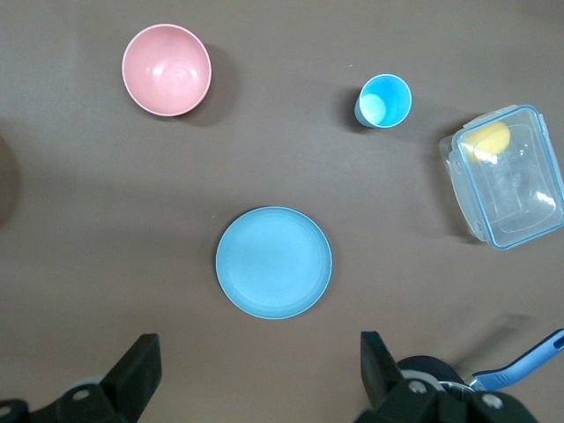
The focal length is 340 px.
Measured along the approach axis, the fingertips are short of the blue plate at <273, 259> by 43.7cm.
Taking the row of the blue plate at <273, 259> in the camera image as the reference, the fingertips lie below it.
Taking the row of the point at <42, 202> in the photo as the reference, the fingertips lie below it.
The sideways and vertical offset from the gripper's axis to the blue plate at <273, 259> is 0.4cm left and 7.4cm down.
